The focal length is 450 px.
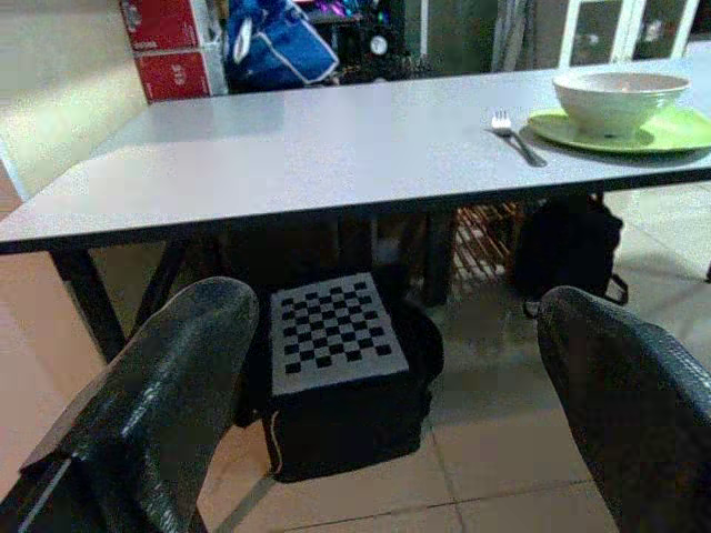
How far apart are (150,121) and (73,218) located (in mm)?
429

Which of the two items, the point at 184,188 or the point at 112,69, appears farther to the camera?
the point at 112,69

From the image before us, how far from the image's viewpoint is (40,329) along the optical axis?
0.660 m

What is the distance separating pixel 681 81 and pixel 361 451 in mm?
798

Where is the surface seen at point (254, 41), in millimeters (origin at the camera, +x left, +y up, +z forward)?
(244, 510, 1030)

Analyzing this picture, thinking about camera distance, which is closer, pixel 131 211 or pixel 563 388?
pixel 563 388

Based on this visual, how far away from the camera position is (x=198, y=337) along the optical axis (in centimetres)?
7.4

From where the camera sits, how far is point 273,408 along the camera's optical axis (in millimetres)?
829

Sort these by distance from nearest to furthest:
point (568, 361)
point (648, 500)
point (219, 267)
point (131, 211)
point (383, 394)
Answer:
point (648, 500) → point (568, 361) → point (131, 211) → point (383, 394) → point (219, 267)

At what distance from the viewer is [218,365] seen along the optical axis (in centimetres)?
8.1

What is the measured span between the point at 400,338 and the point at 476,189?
0.544 m

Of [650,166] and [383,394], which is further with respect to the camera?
[383,394]

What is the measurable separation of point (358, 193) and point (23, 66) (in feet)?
1.660

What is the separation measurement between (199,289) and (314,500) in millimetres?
924

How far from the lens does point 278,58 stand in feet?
3.458

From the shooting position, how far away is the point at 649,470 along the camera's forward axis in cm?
6.7

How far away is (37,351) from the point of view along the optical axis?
2.246 ft

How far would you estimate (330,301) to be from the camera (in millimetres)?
1071

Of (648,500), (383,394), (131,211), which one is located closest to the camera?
(648,500)

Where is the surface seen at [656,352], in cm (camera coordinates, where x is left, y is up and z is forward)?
(-4.5, -1.3, 6.9)

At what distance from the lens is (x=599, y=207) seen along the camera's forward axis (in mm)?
1242

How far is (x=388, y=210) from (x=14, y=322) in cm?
58.3

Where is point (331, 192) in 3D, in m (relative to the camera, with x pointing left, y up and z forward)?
(0.031, 0.075, 0.472)
